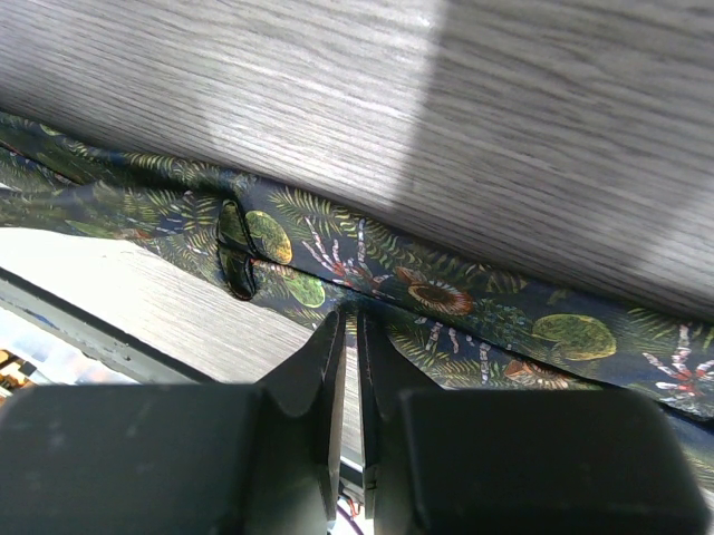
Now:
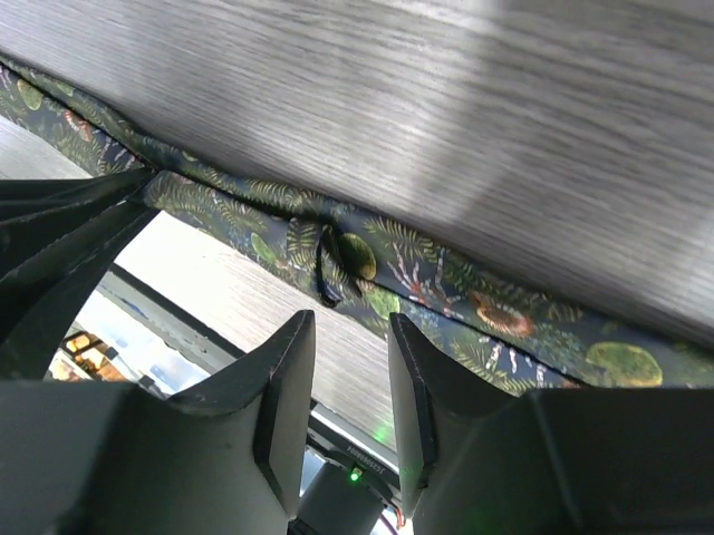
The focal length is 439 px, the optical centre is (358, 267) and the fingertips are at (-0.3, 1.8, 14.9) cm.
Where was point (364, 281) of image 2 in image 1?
[280, 267]
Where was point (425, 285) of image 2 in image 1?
[348, 265]
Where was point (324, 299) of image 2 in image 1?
[235, 290]
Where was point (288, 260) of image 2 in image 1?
[186, 242]
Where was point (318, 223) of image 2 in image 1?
[217, 197]
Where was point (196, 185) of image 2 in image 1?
[64, 163]
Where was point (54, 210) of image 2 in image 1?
out of view
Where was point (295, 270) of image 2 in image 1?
[195, 255]
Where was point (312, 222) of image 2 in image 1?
[210, 195]
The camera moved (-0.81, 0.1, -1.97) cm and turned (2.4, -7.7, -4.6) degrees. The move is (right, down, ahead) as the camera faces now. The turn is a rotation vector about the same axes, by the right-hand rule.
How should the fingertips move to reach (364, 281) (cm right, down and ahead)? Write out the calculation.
Match in image 1: (280, 267)
Lens distortion: small
With the camera's turn undone = (280, 267) rotated by (-2.4, 7.7, 4.6) degrees = (339, 281)
Shift in x = 339 − 364 = -25 px
Pixels from centre = 339 − 358 = -19 px
Depth = (focal length × move right − pixels from centre × move ahead) ÷ shift = (439 × (-0.81) − (-19) × (-1.97)) ÷ (-25) = (-355.59 − 37.43) ÷ (-25) = -393.02 ÷ (-25) = 15.7 cm
Right of the camera = (x − centre x) × depth ÷ focal length = (364 − 358) × 15.7 ÷ 439 = 0.2 cm
Down from the camera = (y − centre y) × depth ÷ focal length = (281 − 267) × 15.7 ÷ 439 = 0.5 cm
From the fingertips = (right, down, depth) − fingertips = (0.2, 0.5, 15.7) − (-0.3, 1.8, 14.9) = (0.5, -1.3, 0.8) cm
Between the fingers? maybe
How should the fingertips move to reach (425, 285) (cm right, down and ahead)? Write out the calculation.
Match in image 1: (348, 265)
Lens distortion: small
With the camera's turn undone = (348, 265) rotated by (-2.4, 7.7, 4.6) degrees = (407, 285)
Shift in x = 407 − 425 = -18 px
Pixels from centre = 407 − 358 = 49 px
Depth = (focal length × move right − pixels from centre × move ahead) ÷ shift = (439 × (-0.81) − 49 × (-1.97)) ÷ (-18) = (-355.59 − (-96.53)) ÷ (-18) = -259.06 ÷ (-18) = 14.4 cm
Right of the camera = (x − centre x) × depth ÷ focal length = (425 − 358) × 14.4 ÷ 439 = 2.2 cm
Down from the camera = (y − centre y) × depth ÷ focal length = (285 − 267) × 14.4 ÷ 439 = 0.6 cm
From the fingertips = (right, down, depth) − fingertips = (2.2, 0.6, 14.4) − (-0.3, 1.8, 14.9) = (2.5, -1.2, -0.5) cm
Between the fingers? maybe
